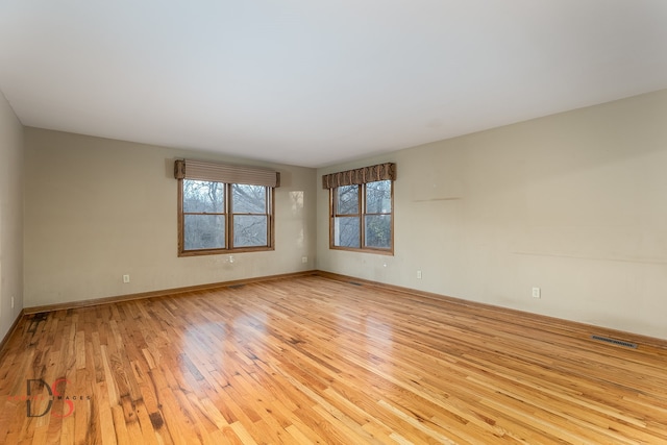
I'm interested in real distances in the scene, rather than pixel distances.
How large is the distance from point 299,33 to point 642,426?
10.4ft

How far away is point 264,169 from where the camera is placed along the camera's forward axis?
6.31 metres

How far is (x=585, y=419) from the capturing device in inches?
74.3

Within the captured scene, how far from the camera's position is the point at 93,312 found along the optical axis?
13.7 ft

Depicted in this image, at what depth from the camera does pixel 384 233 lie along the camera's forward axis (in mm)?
5805

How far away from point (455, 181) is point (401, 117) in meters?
1.48

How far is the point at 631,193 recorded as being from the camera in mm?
3176

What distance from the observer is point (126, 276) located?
4.81 m

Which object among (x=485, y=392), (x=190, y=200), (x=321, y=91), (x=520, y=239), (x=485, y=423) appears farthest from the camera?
(x=190, y=200)

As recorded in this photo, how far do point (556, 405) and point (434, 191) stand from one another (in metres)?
3.33

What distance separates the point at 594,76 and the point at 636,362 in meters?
2.46

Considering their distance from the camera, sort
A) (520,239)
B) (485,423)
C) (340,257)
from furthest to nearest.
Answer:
1. (340,257)
2. (520,239)
3. (485,423)

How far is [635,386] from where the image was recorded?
2.28m

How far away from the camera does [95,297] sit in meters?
4.55

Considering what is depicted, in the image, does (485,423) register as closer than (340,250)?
Yes

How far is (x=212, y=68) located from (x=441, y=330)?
3.37 meters

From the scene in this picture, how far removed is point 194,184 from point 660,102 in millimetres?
6143

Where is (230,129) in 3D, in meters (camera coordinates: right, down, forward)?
(-1.39, -1.25, 4.24)

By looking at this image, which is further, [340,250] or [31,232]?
[340,250]

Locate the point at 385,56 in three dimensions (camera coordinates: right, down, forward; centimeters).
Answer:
(39, -126, 238)

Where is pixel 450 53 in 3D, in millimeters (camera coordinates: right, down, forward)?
(869, -1251, 2330)

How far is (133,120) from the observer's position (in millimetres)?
3836

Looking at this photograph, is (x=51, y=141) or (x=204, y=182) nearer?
(x=51, y=141)
